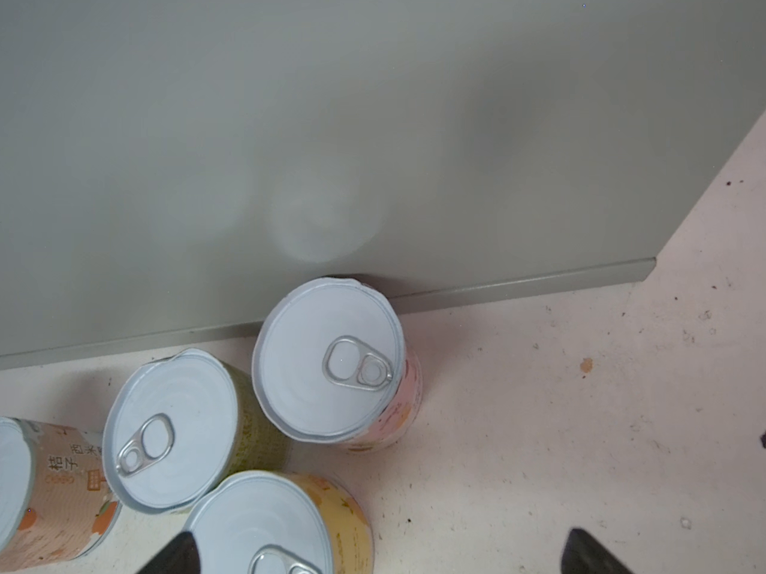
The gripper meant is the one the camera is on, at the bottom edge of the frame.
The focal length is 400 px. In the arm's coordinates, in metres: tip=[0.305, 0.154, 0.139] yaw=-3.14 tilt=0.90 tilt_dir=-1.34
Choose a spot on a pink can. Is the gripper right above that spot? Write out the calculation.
Pink can: at (335, 360)
Going straight down, the gripper lands at: (436, 525)
Error right in the image ≈ -0.036 m
Error up in the image ≈ 0.067 m
Image right, in the arm's axes = (cos(yaw), sin(yaw)) = (cos(-3.14), sin(-3.14)) = (-1.000, -0.002)
Image up, in the arm's axes = (-sin(yaw), cos(yaw)) = (0.002, -1.000)
Move = error right * image right + error up * image up = -0.036 * (-1.000, -0.002) + 0.067 * (0.002, -1.000) = (0.036, -0.067) m
Goal = tip + move = (0.305, 0.154) + (0.036, -0.067) = (0.341, 0.087) m
Length of the move = sqrt(0.036^2 + (-0.067)^2) = 0.076 m
Lined up (within 0.02 m)? 0.076 >= 0.02, so no
